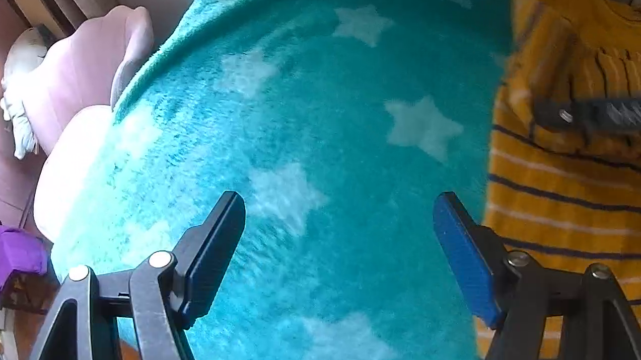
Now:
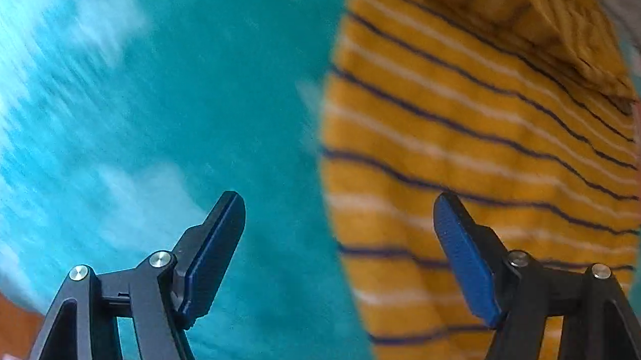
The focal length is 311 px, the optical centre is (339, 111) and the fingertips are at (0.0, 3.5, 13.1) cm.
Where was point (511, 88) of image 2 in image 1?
[620, 203]
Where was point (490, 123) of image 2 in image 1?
[601, 241]
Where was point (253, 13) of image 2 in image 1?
[412, 180]
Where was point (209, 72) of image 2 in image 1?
[381, 237]
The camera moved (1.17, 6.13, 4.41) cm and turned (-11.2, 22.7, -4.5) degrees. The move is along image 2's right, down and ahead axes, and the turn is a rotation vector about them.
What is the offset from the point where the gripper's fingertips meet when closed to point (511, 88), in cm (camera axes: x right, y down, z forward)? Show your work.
Same point in image 1: (620, 203)
Lens distortion: too large to triangulate
Estimated depth ≈ 19.5 cm
Right of the camera ≈ 12.2 cm
Down from the camera ≈ -1.6 cm
From the fingertips = (right, down, depth) - fingertips = (12.2, -1.6, 19.5) - (0.0, 3.5, 13.1) = (12.2, -5.1, 6.4) cm
Is that point where the fingertips would close? no
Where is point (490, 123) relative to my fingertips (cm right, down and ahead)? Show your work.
Same point in image 1: (601, 241)
Lens distortion: too large to triangulate
Estimated depth ≈ 17.9 cm
Right of the camera ≈ 9.5 cm
Down from the camera ≈ 0.7 cm
From the fingertips = (right, down, depth) - fingertips = (9.5, 0.7, 17.9) - (0.0, 3.5, 13.1) = (9.5, -2.8, 4.8) cm
Is that point where the fingertips would close? no
